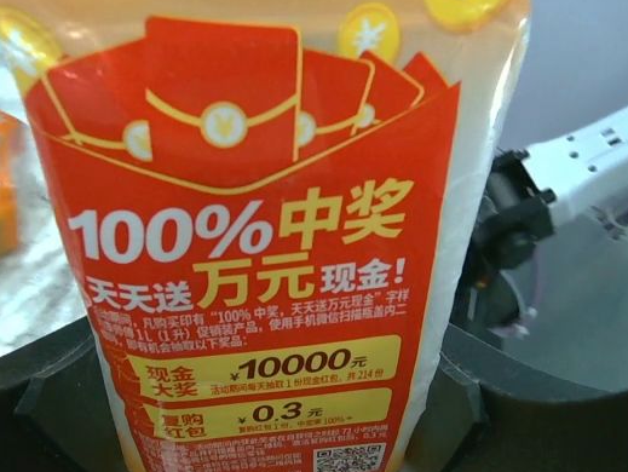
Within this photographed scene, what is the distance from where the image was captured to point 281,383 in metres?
0.074

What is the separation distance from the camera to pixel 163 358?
0.067 metres

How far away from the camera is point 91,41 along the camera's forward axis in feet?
0.149

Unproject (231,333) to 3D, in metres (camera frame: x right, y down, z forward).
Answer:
(-0.012, 0.014, 0.066)

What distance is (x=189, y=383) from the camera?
71 mm

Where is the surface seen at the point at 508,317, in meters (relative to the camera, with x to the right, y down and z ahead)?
(0.215, 0.090, 0.533)

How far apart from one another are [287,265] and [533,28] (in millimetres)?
682

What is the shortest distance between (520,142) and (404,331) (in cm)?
73.6

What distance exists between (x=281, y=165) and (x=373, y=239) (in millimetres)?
16

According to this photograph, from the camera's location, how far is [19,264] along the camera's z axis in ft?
1.150

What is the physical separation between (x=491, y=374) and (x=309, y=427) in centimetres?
3.2

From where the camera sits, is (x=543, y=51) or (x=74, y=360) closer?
(x=74, y=360)

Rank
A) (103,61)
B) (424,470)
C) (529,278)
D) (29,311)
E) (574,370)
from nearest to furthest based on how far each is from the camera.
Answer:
(103,61), (424,470), (29,311), (574,370), (529,278)

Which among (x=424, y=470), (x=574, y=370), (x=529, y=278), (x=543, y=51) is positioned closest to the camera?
(x=424, y=470)

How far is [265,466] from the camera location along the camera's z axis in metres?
0.087

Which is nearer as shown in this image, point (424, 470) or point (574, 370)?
point (424, 470)

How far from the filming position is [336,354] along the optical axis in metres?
0.073

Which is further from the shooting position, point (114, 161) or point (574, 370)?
point (574, 370)

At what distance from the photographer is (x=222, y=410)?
75mm

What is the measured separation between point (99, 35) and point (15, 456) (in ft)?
0.185

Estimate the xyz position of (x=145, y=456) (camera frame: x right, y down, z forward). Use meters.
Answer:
(-0.030, 0.039, 0.082)

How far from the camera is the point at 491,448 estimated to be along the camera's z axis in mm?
59
